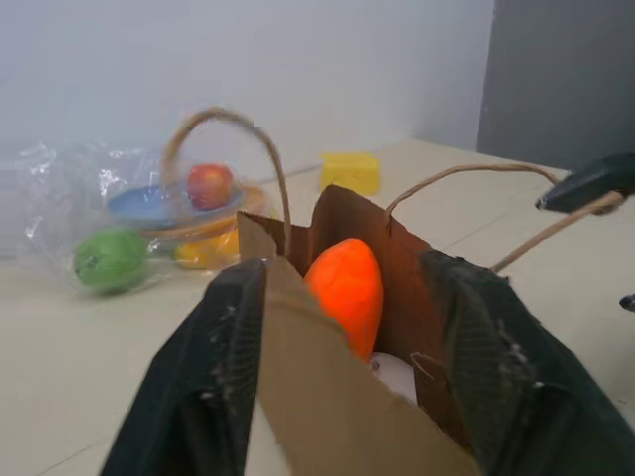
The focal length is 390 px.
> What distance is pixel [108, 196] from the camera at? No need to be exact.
About 49 cm
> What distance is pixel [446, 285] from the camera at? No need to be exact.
About 8 cm
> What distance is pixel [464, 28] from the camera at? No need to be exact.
About 90 cm
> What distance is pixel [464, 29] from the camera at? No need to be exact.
About 90 cm
